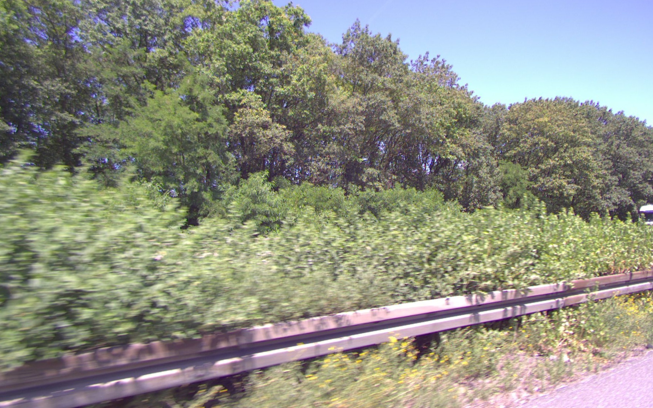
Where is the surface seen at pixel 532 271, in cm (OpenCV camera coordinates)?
(215, 68, 382)

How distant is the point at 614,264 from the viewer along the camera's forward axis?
5.45 m

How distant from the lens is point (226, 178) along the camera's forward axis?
103 ft

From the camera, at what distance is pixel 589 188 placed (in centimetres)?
5378

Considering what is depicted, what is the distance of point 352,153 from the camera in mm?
34896

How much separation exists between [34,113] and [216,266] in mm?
47055

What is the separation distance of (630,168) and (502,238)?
2838 inches

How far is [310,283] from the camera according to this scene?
267 centimetres

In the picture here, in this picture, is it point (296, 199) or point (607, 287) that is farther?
point (296, 199)

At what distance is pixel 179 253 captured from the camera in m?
2.42

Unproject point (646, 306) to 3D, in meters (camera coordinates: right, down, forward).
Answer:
(4.43, 1.37, 5.08)

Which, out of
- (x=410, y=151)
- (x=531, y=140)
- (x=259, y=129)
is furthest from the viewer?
(x=531, y=140)

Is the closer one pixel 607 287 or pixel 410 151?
pixel 607 287

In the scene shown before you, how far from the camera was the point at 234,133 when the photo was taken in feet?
102

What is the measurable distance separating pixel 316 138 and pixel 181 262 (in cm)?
3831

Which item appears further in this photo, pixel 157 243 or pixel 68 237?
pixel 157 243

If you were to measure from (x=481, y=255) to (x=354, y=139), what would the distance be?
32178mm

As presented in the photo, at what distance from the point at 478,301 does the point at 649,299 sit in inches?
164

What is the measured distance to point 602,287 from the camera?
16.4ft

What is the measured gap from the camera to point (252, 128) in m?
28.9

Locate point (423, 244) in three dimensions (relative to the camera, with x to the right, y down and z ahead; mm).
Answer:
(1009, 407, 3808)

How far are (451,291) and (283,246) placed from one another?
5.67ft

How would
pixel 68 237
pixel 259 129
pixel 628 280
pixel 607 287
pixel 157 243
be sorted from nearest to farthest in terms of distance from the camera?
pixel 68 237
pixel 157 243
pixel 607 287
pixel 628 280
pixel 259 129
